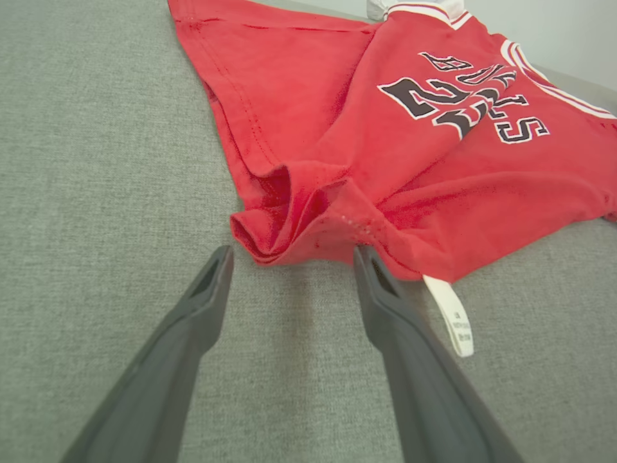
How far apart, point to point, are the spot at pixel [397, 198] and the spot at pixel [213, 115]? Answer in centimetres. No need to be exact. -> 11 centimetres
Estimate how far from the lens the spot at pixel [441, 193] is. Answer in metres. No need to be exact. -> 0.17 metres
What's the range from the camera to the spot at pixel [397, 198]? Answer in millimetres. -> 163 millimetres
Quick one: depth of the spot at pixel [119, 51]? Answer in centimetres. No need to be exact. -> 18 centimetres
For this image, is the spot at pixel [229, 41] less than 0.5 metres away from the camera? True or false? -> true
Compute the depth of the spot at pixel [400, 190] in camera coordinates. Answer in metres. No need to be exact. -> 0.17 metres
